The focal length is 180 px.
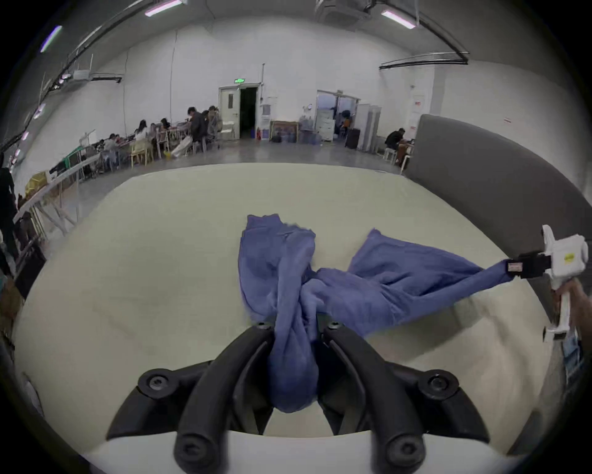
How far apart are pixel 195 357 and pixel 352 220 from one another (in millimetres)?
486

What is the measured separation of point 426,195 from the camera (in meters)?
0.821

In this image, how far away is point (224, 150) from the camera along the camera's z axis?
4.071 meters

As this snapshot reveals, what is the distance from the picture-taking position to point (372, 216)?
0.525 meters

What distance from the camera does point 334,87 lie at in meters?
4.827

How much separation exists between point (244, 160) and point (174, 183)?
2990 mm

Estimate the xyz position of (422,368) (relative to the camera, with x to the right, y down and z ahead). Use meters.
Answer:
(0.192, 0.199, 0.170)

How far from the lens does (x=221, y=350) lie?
192mm

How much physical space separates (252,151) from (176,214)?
13.823ft

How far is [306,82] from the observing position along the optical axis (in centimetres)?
464.3

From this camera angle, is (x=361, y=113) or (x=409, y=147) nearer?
(x=409, y=147)

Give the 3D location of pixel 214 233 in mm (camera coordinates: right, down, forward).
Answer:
(-197, -10, 394)

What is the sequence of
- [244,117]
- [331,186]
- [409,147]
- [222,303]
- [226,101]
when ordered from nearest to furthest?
1. [222,303]
2. [331,186]
3. [409,147]
4. [226,101]
5. [244,117]

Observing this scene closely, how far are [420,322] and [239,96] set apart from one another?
713.6cm

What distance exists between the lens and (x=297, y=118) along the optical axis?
546.3cm

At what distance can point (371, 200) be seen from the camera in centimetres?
63.5

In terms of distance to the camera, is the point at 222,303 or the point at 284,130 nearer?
the point at 222,303

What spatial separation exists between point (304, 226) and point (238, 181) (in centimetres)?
40.2

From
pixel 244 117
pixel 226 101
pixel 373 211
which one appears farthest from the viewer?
pixel 244 117

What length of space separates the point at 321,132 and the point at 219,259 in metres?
7.353

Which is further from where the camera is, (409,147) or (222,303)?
(409,147)

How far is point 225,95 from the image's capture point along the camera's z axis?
453.7cm

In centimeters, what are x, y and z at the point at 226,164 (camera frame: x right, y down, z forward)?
(-40.3, -41.7, 90.4)
